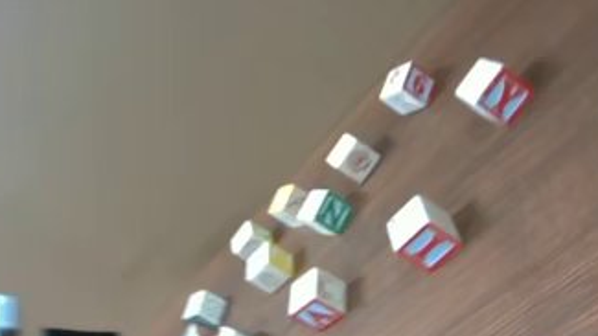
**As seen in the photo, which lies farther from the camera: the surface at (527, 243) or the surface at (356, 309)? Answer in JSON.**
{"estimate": "surface at (356, 309)"}

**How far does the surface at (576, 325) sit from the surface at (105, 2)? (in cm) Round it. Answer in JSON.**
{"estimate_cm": 48}

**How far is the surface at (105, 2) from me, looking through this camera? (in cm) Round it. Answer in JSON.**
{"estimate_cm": 56}

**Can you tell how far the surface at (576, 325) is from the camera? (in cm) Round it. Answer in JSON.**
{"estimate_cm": 28}

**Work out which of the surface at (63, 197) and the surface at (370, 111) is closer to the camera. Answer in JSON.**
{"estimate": "surface at (370, 111)"}

